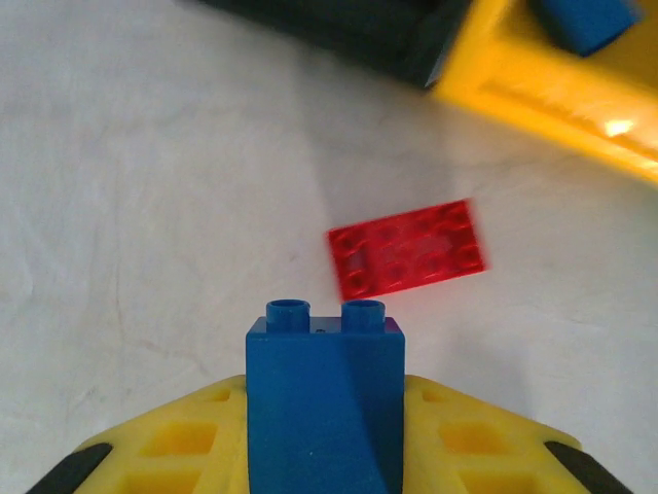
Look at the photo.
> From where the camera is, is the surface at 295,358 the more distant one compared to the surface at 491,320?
no
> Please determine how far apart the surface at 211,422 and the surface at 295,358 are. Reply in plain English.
roughly 18 mm
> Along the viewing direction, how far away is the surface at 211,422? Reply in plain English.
Close to 70 mm.
